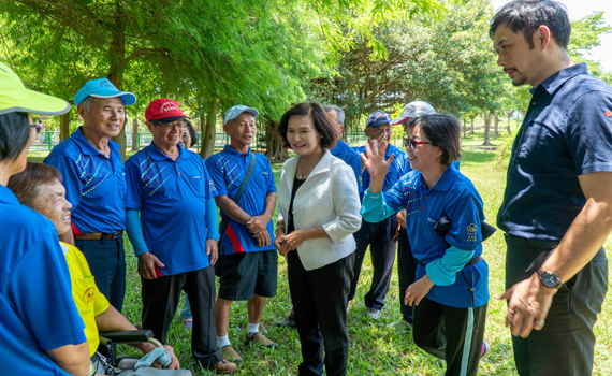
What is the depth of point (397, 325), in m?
4.07
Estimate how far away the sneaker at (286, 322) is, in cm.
415.6
